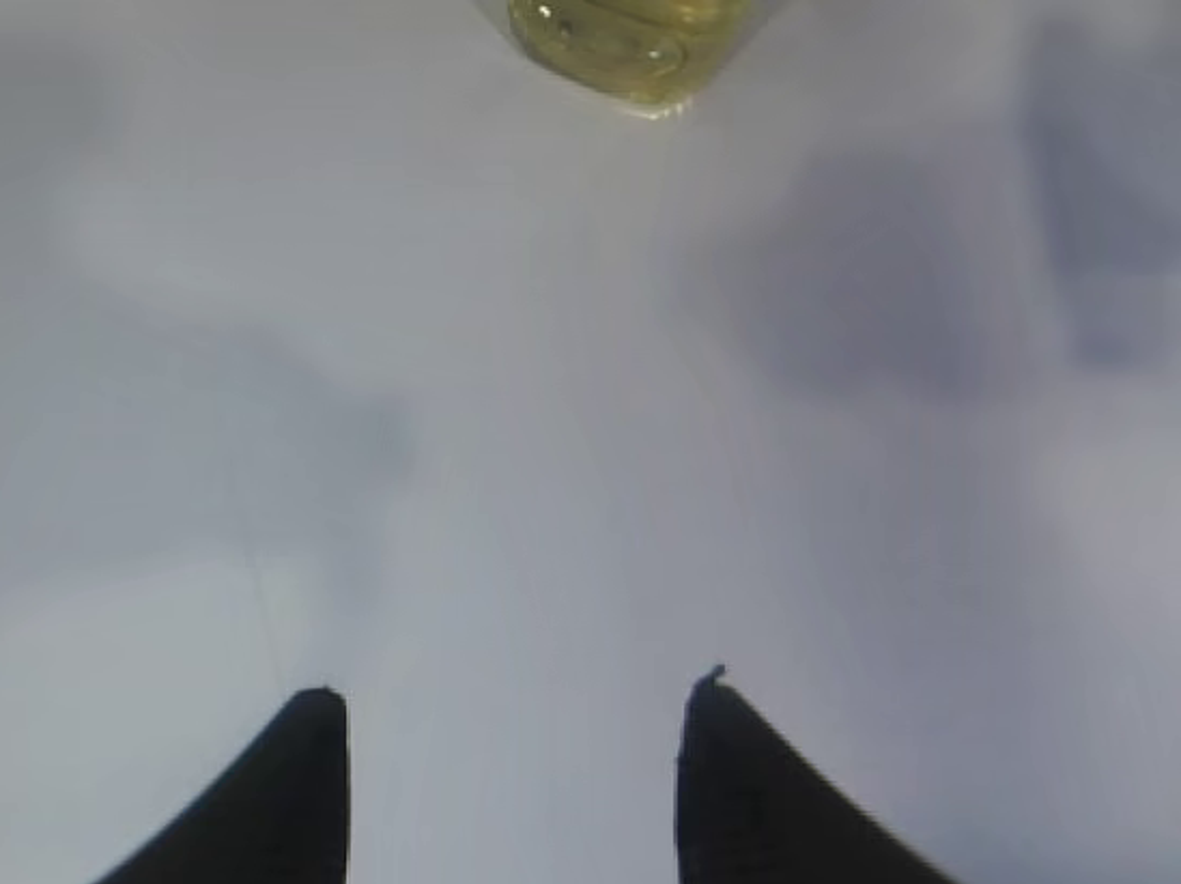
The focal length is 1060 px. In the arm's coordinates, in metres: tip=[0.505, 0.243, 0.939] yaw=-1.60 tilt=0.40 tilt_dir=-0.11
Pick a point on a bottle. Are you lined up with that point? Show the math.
Bottle: at (648, 52)
Spot straight below the gripper: (482, 612)
Error right in the picture ≈ 0.043 m
Error up in the picture ≈ 0.150 m
Picture right, in the arm's axes = (cos(yaw), sin(yaw)) = (cos(-1.60), sin(-1.60)) = (-0.029, -1.000)
Picture up, in the arm's axes = (-sin(yaw), cos(yaw)) = (1.000, -0.029)
Move = error right × picture right + error up × picture up = 0.043 × (-0.029, -1.000) + 0.150 × (1.000, -0.029) = (0.149, -0.047) m
New position = tip + move = (0.505, 0.243) + (0.149, -0.047) = (0.654, 0.196) m
Length of the move = √(0.149² + (-0.047)²) = 0.156 m
Lined up (within 0.02 m)? 0.156 ≥ 0.02, so no
